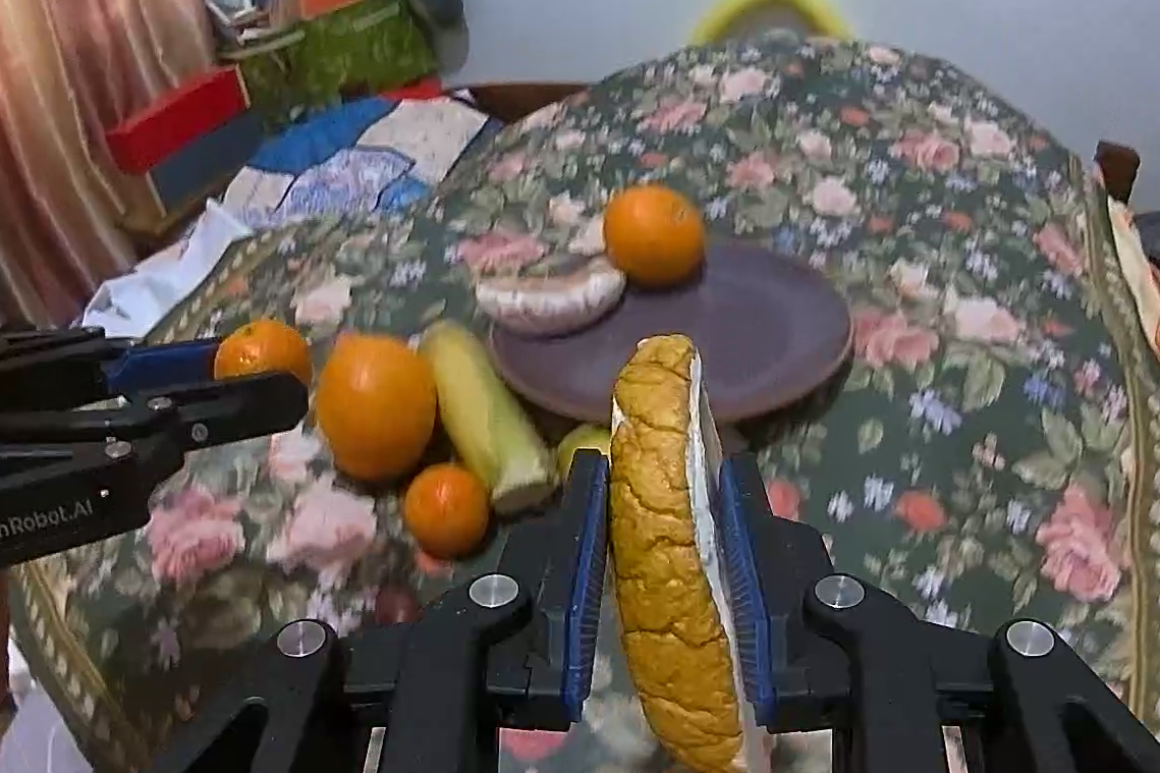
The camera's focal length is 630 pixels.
For the shortest reach from an image edge to the floral cloth near [994, 460], should the arm enter from the right or left edge? Return JSON.
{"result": "right"}
Measured horizontally, which side edge of the photo is a longer distance from the floral cloth near [994, 460]: right or left? Return JSON.
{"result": "left"}
